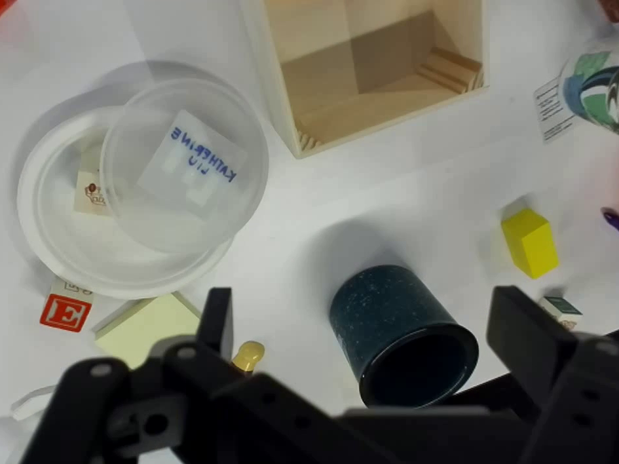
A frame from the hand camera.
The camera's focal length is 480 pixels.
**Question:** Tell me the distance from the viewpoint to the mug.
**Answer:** Roughly 39.8 centimetres.

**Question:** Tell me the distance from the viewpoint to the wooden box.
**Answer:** Roughly 34.6 centimetres.

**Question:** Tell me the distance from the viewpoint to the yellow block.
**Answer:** Roughly 45.0 centimetres.

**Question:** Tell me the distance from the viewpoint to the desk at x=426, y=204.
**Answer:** Roughly 43.2 centimetres.

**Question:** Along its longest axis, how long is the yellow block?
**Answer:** 6.8 centimetres, roughly.

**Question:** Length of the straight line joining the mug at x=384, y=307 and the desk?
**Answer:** It comes to 10.5 centimetres.

